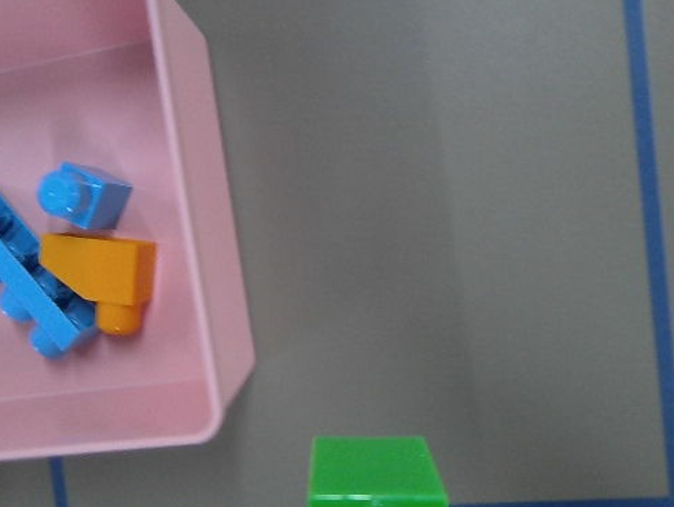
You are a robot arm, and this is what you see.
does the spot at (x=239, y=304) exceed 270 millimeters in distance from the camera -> yep
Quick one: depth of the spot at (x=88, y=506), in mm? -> ~427 millimeters
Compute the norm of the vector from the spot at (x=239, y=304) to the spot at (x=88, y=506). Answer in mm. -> ~181 millimeters
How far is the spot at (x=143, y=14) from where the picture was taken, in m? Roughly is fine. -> ~0.37 meters
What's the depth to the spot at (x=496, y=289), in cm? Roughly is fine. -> ~38 centimeters
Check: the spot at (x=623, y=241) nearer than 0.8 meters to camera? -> yep
